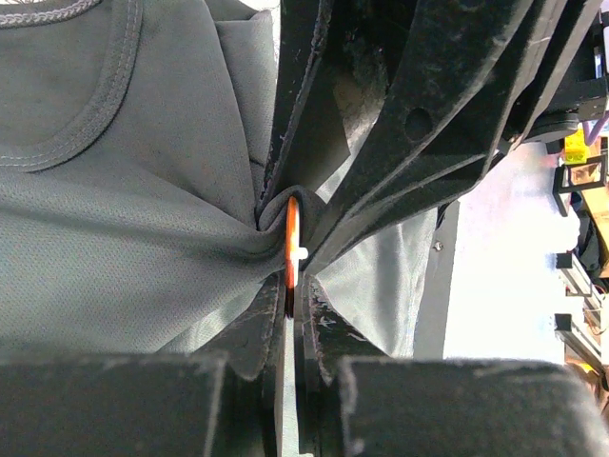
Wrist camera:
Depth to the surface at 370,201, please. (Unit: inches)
5 in

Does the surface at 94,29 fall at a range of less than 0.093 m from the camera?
nope

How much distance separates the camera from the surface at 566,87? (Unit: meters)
0.31 m

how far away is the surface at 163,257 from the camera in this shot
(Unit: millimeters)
166 mm

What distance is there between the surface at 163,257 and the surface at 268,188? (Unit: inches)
2 in

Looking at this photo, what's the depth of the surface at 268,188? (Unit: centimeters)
15 cm

